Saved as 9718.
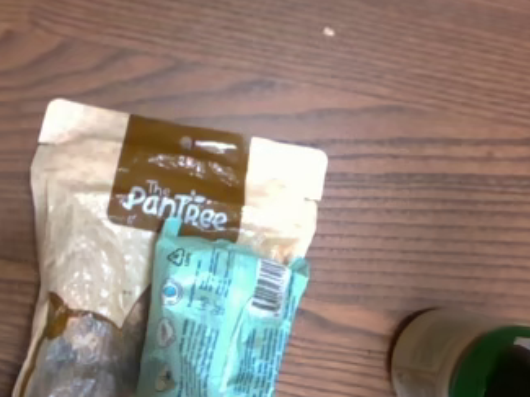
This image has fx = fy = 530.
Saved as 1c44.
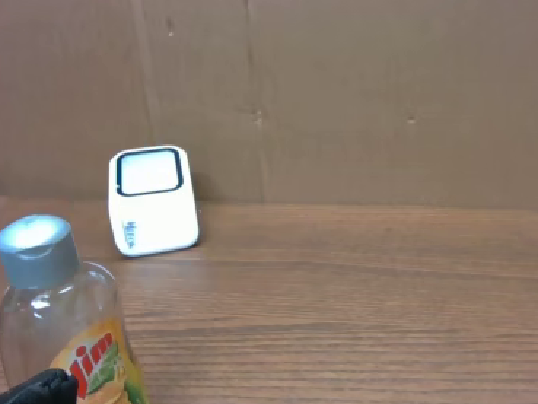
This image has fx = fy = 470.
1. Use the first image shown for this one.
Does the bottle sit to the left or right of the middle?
Right.
